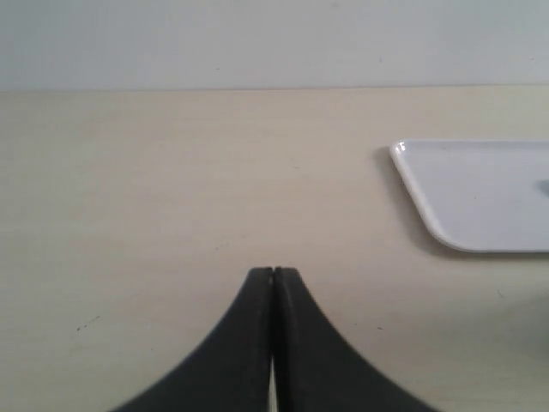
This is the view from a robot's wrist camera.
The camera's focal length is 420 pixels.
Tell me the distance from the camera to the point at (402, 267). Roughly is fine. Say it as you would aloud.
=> thirty-three centimetres
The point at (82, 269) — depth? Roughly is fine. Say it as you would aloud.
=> thirty-three centimetres
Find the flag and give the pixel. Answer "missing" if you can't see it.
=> missing
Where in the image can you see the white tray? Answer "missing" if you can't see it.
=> (481, 193)
